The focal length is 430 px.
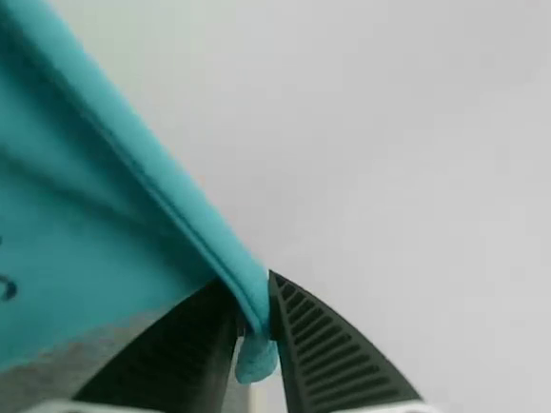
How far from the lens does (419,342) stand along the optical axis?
0.522 metres

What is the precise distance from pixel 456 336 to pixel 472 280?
0.070 m

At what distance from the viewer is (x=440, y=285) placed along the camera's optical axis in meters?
0.510

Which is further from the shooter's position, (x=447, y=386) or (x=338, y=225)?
(x=338, y=225)

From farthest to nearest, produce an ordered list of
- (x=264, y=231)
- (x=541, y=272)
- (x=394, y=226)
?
(x=264, y=231) → (x=394, y=226) → (x=541, y=272)

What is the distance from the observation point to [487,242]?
483mm

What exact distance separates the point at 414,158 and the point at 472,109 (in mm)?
83

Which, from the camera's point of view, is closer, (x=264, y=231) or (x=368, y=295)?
(x=368, y=295)

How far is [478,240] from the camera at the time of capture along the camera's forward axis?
1.601 ft

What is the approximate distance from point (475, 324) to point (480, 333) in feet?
0.035

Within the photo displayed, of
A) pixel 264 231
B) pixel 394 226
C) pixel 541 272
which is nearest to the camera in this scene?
pixel 541 272

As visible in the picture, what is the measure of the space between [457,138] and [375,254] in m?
0.175

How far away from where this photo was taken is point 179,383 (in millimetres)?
86

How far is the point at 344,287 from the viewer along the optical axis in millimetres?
580

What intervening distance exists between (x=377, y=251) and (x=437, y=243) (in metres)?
0.077

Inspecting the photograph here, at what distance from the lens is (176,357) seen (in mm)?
94

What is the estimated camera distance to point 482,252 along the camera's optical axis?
0.486 m

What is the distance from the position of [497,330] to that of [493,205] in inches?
5.62

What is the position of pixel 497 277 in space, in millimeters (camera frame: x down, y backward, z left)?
(80, -480, -251)

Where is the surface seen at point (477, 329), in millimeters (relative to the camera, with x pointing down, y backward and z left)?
(143, -491, -234)

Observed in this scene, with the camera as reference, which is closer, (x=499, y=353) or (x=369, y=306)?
(x=499, y=353)

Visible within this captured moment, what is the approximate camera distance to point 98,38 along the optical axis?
0.517 metres

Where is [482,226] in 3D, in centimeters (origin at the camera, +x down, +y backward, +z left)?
(2.2, -48.5, -23.7)
